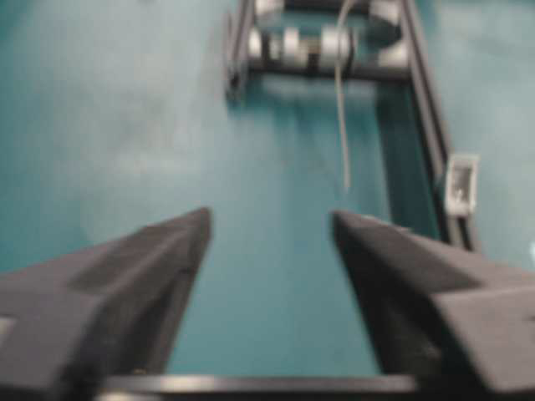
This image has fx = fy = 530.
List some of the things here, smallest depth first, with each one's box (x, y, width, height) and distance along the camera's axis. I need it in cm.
1. black metal frame: [225, 0, 256, 252], 34.1 cm
2. silver metal cylinder: [318, 26, 34, 44], 45.9 cm
3. silver metal cylinder: [283, 28, 25, 41], 46.4 cm
4. silver metal cylinder: [248, 28, 14, 38], 47.5 cm

